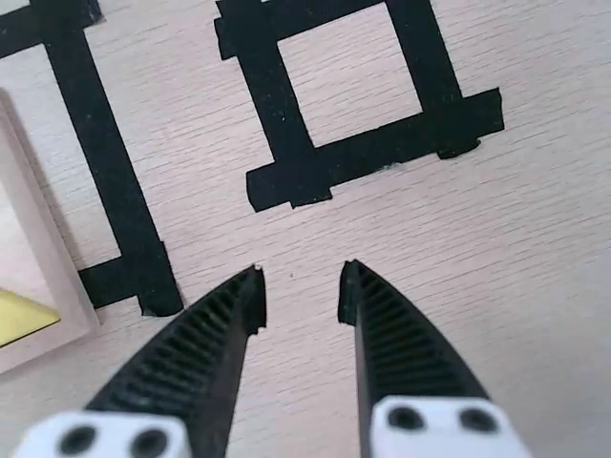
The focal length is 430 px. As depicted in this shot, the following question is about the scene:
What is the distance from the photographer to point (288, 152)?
19.2 centimetres

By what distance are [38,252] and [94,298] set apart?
0.100ft

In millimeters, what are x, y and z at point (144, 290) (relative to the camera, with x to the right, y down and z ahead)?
(-69, 30, 194)

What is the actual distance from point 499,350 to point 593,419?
5.1 cm

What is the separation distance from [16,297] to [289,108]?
0.479 ft

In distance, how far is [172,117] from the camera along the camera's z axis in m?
0.194

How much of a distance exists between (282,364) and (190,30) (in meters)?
0.154

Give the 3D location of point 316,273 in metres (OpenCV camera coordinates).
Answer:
(0.008, 0.023, 0.192)

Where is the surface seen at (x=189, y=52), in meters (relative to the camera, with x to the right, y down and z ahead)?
(-0.049, -0.075, 0.194)

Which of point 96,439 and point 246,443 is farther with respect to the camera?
point 246,443

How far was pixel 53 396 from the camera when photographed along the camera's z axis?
0.196m

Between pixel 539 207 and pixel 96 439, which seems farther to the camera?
pixel 539 207

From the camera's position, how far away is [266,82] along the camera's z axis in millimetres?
192

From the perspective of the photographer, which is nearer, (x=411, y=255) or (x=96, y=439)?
(x=96, y=439)

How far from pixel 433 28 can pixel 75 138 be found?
166 millimetres

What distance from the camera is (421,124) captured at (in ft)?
0.624

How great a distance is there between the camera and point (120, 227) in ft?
0.639

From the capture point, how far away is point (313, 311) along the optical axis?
19.2 cm

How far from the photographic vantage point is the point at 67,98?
196mm

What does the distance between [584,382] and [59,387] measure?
232 mm

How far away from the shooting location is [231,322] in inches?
4.20
